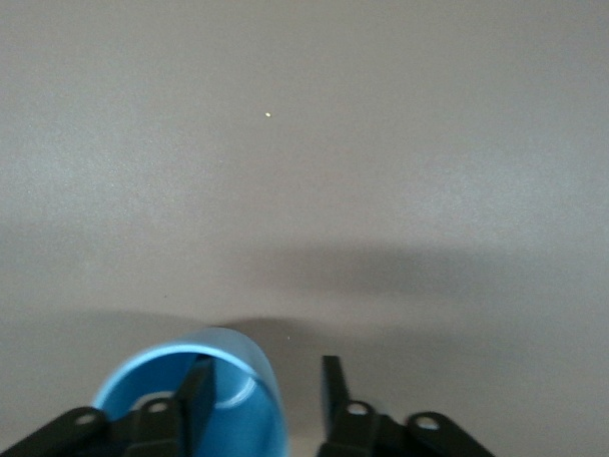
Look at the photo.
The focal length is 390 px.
Estimate the left/right move needed to align the gripper with the small light-blue cup.
0.015 m to the left, roughly.
Do the fingers need to come up or go down in the wrist cam's view to aim at the small light-blue cup?
It has to go down to point at the small light-blue cup.
What's the distance to the small light-blue cup from the camera position?
Its depth is about 0.209 m.
